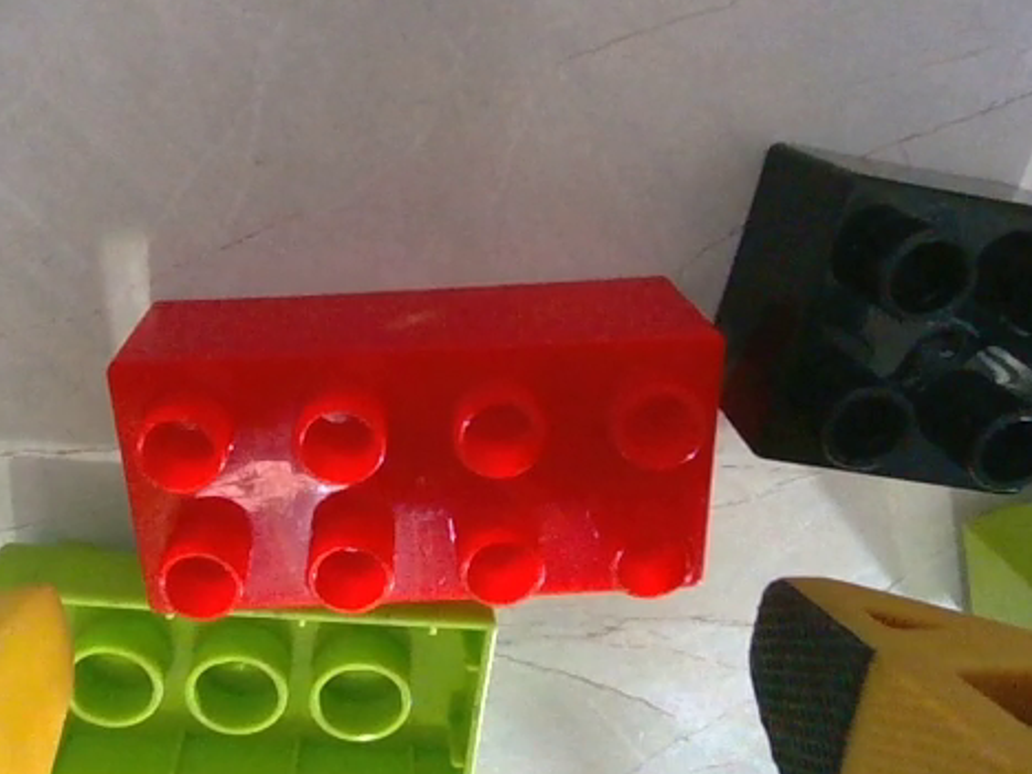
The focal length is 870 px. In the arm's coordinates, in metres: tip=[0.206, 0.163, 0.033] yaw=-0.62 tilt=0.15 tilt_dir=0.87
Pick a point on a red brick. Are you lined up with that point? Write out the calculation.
Red brick: at (417, 446)
Spot straight below the gripper: (413, 603)
Error right in the picture ~ 0.001 m
Error up in the picture ~ 0.019 m
Picture right, in the arm's axes = (cos(yaw), sin(yaw)) = (cos(-0.62), sin(-0.62)) = (0.814, -0.581)
Picture up, in the arm's axes = (-sin(yaw), cos(yaw)) = (0.581, 0.814)
Move = error right * picture right + error up * picture up = 0.001 * (0.814, -0.581) + 0.019 * (0.581, 0.814) = (0.012, 0.015) m
New position = tip + move = (0.206, 0.163) + (0.012, 0.015) = (0.218, 0.178) m
Length of the move = sqrt(0.012**2 + 0.015**2) = 0.019 m
Lined up (within 0.02 m)? 0.019 < 0.02, so yes
